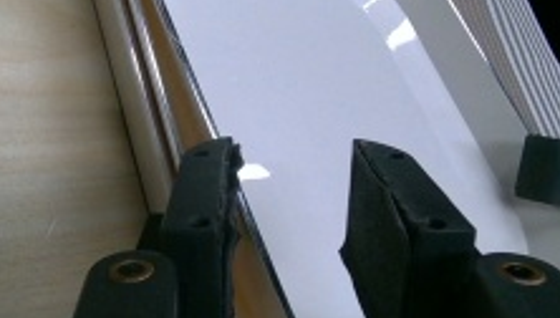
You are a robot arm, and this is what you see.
The z-distance from the camera to the spot at pixel (92, 210) is 4.8 inches.
Measured from the camera, the spot at pixel (89, 79) is 5.3 inches away.
A string stretched from the spot at pixel (39, 160) to the spot at pixel (46, 127) would measure 0.3 inches.
The spot at pixel (140, 127) appears at a camera distance of 4.5 inches.
